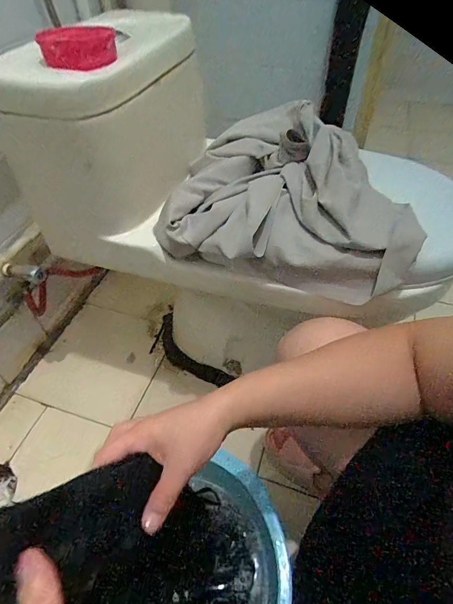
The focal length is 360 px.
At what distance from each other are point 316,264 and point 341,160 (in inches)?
6.44

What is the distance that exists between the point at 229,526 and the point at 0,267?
2.083 feet

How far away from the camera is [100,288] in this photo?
1.017m

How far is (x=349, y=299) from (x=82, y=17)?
904 millimetres

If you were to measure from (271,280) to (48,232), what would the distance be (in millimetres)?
392

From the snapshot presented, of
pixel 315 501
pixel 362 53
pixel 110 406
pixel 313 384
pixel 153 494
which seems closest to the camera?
pixel 153 494

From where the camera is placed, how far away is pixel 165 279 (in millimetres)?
601

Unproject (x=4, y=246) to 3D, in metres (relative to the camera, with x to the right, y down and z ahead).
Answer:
(-0.415, -0.103, 0.677)

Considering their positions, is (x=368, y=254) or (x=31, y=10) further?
(x=31, y=10)

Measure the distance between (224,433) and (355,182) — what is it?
0.397 meters

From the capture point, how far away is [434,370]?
1.222 feet

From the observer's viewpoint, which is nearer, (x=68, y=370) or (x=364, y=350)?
(x=364, y=350)

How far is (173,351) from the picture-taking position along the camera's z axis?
0.922 meters

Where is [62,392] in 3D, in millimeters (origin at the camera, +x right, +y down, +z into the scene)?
(-396, 219, 874)

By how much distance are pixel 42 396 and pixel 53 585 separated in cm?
76.3

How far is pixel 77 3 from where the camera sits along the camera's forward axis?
32.50 inches

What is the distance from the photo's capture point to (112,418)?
32.93 inches

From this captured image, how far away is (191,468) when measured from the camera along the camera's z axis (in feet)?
1.034

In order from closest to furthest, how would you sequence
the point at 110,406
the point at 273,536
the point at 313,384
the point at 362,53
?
the point at 313,384 < the point at 362,53 < the point at 273,536 < the point at 110,406

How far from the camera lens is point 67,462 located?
79.3cm

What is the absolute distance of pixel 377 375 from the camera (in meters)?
0.346

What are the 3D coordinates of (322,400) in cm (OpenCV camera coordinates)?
(9.1, 9.3, 34.3)
